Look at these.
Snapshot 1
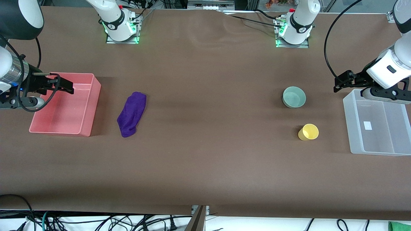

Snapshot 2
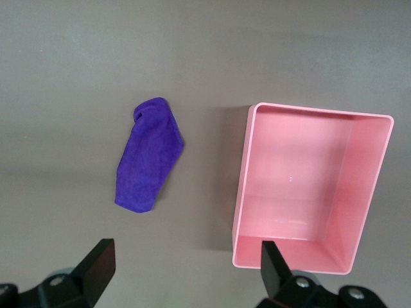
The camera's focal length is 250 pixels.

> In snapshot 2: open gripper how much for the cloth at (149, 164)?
11.1 cm
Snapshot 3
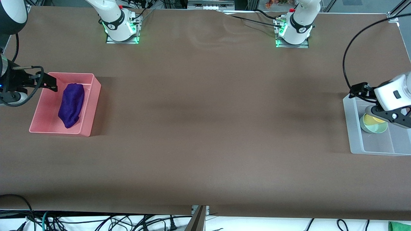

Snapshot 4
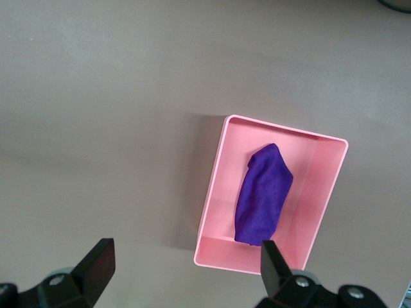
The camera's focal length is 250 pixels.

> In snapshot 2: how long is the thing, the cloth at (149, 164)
24.7 cm
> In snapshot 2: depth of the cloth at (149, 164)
51.3 cm
